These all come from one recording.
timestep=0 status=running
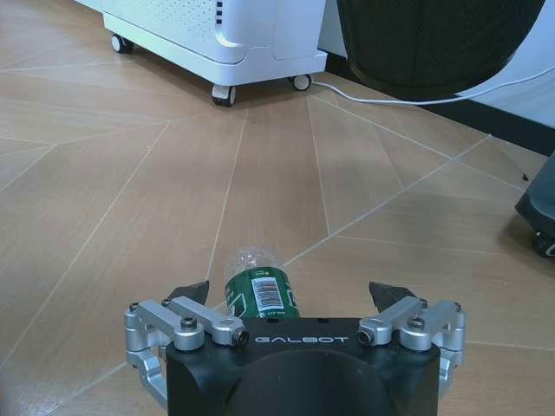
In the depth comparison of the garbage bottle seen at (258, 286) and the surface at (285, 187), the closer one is the garbage bottle seen at (258, 286).
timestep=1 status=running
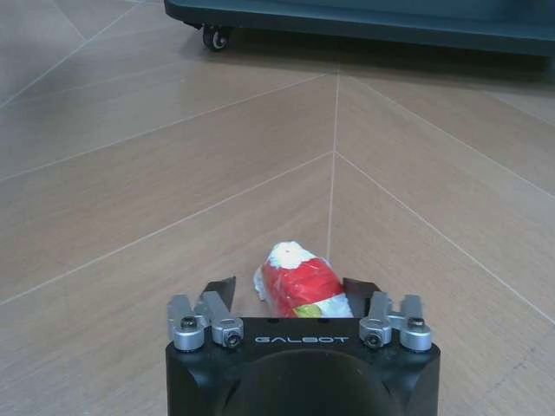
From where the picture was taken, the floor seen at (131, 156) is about 351 mm away.
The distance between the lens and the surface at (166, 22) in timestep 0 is 735 mm.
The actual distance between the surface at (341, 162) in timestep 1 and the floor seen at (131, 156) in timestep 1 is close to 220 mm.
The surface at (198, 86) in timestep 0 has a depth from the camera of 830 mm.
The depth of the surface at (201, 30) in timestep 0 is 657 mm.
